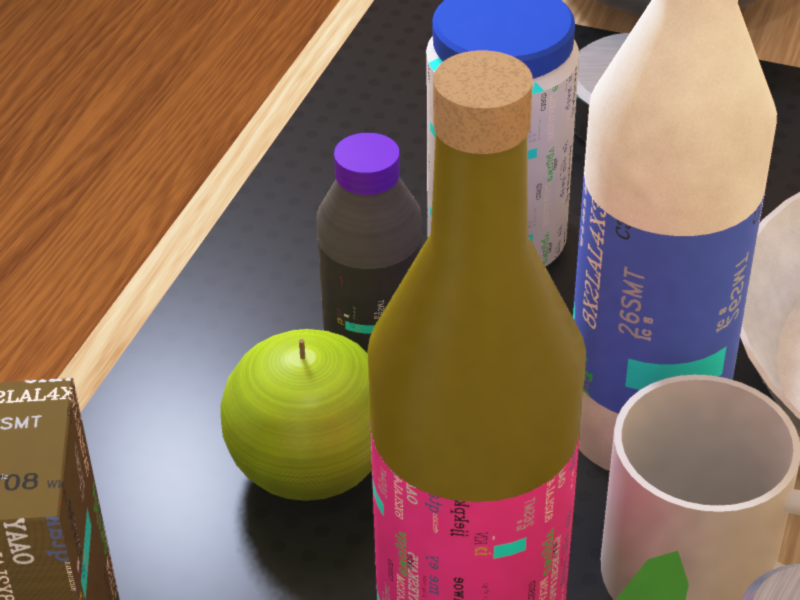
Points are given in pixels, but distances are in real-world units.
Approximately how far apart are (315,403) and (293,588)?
0.084 meters

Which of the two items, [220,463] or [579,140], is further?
[579,140]

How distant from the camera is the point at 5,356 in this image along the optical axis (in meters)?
1.808

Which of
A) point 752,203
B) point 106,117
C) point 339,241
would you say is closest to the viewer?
point 752,203

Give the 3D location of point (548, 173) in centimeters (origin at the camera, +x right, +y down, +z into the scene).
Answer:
(7.5, -6.4, 84.1)

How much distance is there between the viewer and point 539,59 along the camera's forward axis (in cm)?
79.2

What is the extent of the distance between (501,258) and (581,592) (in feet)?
0.823

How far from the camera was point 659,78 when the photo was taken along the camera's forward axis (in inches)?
25.54

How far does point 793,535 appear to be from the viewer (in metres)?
0.757

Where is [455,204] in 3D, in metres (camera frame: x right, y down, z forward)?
(0.017, -0.030, 0.521)

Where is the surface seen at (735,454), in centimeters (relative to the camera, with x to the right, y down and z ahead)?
(14.7, 6.8, 73.4)

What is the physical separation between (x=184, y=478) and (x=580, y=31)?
429mm

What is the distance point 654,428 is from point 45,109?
1.550 metres

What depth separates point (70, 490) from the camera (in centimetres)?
59.1

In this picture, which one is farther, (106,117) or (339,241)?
(106,117)

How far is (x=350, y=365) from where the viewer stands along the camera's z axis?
2.440 feet

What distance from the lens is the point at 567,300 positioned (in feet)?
2.867

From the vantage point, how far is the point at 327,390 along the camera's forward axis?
2.402ft

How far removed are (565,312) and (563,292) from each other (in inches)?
12.28

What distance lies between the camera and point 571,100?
82.6 cm

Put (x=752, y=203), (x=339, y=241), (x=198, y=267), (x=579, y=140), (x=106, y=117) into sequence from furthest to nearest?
(x=106, y=117) → (x=579, y=140) → (x=198, y=267) → (x=339, y=241) → (x=752, y=203)

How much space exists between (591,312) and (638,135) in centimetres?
10.4

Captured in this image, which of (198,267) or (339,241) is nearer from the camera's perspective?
(339,241)
